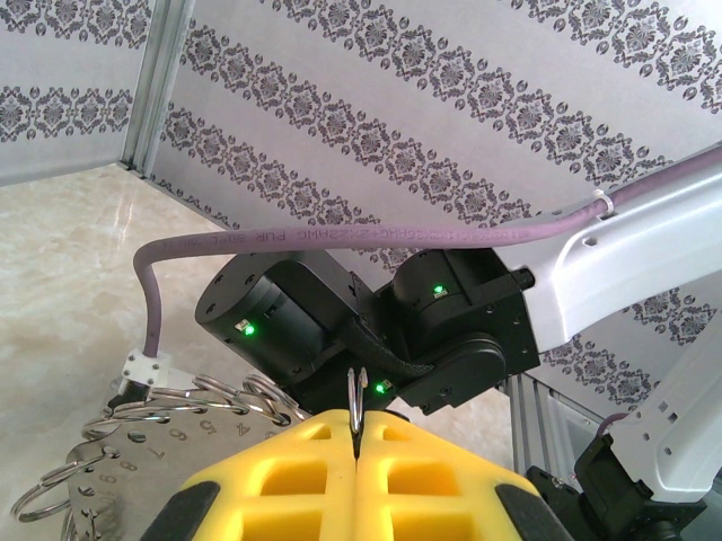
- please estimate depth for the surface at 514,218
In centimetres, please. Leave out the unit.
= 64.6
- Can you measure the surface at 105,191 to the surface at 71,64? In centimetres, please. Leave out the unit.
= 16.6
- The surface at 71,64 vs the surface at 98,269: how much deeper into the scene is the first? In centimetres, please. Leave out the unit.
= 8.8
